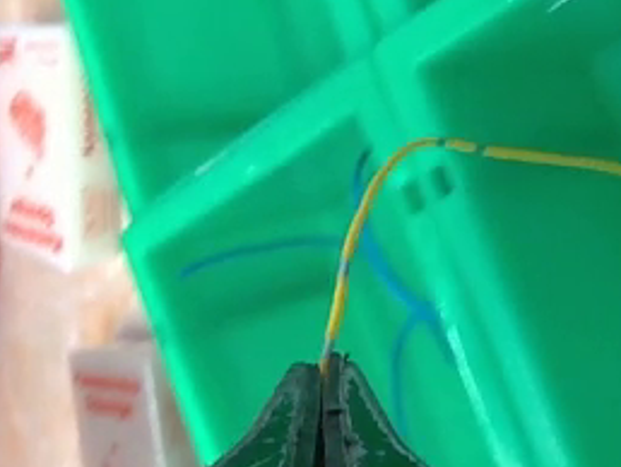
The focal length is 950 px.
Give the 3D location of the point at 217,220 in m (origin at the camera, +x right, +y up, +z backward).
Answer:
(-0.027, 0.004, -0.284)

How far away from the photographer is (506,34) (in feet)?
0.672

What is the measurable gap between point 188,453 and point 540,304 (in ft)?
0.811

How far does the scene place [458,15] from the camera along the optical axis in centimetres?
19.8

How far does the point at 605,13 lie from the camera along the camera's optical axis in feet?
0.718

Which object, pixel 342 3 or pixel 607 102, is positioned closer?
pixel 342 3

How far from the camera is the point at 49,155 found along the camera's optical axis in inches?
17.21

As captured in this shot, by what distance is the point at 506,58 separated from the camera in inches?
8.68

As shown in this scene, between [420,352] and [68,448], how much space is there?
0.271 m

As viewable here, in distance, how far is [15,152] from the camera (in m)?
0.458

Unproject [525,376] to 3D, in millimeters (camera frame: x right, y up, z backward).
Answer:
(46, -31, -200)

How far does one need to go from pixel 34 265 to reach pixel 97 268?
0.063m

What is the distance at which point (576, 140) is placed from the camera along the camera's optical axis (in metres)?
0.239

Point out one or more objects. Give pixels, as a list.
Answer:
- blue wire (403, 292)

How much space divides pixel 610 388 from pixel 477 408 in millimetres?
31

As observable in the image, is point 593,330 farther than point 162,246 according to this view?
No

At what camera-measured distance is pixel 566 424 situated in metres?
0.197

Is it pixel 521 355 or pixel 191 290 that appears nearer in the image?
pixel 521 355
